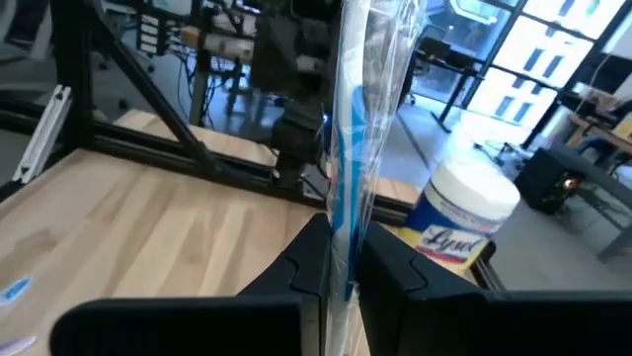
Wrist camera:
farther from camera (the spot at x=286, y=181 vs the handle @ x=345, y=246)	the spot at x=286, y=181
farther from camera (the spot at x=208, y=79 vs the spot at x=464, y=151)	the spot at x=464, y=151
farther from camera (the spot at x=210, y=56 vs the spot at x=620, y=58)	the spot at x=620, y=58
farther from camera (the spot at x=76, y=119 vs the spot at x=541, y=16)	the spot at x=541, y=16
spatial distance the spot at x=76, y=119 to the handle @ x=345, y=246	0.59 m
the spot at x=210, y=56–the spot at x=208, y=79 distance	0.11 m
